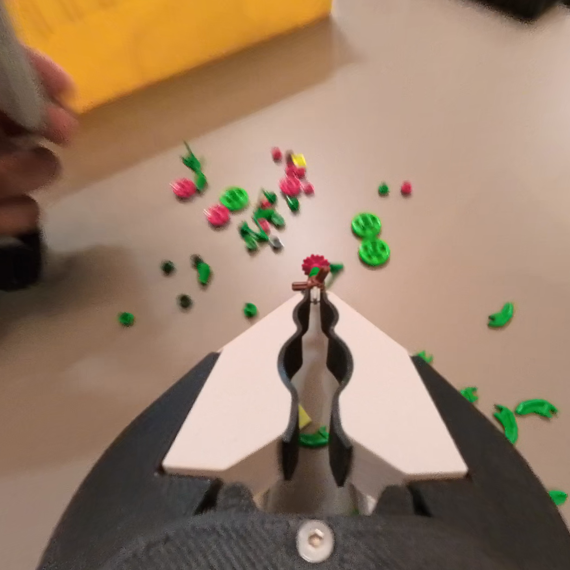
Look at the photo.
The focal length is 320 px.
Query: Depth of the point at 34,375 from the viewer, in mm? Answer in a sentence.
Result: The camera is separated from the point at 34,375 by 185 millimeters.
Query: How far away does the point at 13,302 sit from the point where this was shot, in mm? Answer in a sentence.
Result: In this image, the depth of the point at 13,302 is roughly 211 millimeters.
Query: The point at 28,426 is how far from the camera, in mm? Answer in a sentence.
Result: Seen from the camera, the point at 28,426 lies at a depth of 171 millimeters.
